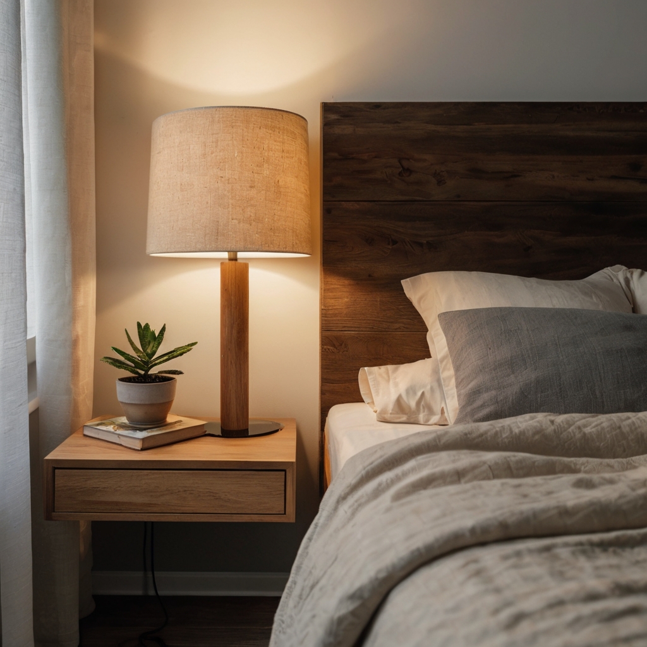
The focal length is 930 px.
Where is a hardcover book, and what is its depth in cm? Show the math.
Location: (145, 435)
Edges: (84, 433), (205, 430)
Size in pixels = √((205 - 84)² + (433 - 430)²) = 121 px
True size ≈ 21.7 cm
Depth = focal length · true size / size in pixels = 930 · 21.7 / 121 = 166.8 cm
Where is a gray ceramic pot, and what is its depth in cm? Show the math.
Location: (146, 401)
Edges: (119, 401), (172, 401)
Size in pixels = 172 - 119 = 53 px
True size ≈ 9.5 cm
Depth = focal length · true size / size in pixels = 930 · 9.5 / 53 = 166.7 cm
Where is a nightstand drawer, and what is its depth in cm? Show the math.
Location: (169, 491)
Edges: (55, 491), (284, 491)
Size in pixels = 284 - 55 = 229 px
True size ≈ 39.3 cm
Depth = focal length · true size / size in pixels = 930 · 39.3 / 229 = 159.6 cm
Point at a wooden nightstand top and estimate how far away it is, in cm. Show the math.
Location: (172, 478)
Edges: (45, 484), (293, 474)
Size in pixels = √((293 - 45)² + (484 - 474)²) = 248 px
True size ≈ 42.7 cm
Depth = focal length · true size / size in pixels = 930 · 42.7 / 248 = 160.1 cm
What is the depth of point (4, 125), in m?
1.419
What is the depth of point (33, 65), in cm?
163.7
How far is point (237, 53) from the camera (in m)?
1.895
